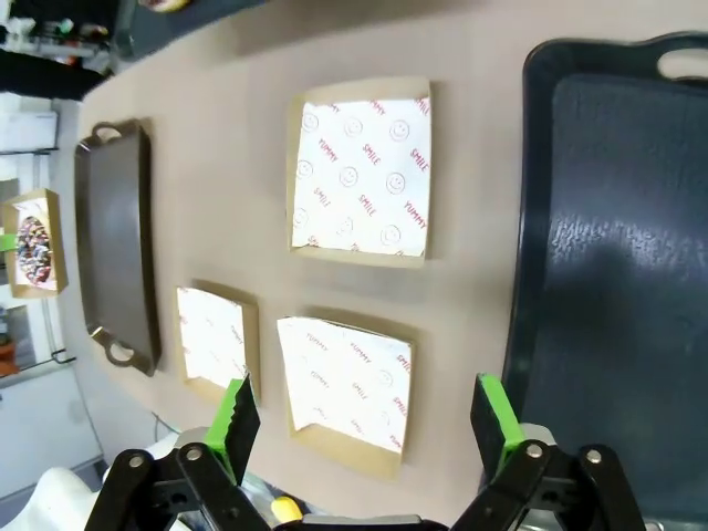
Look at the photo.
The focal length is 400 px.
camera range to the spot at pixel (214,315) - 45.6 cm
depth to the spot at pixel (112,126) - 51.8 cm
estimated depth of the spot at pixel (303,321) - 36.5 cm
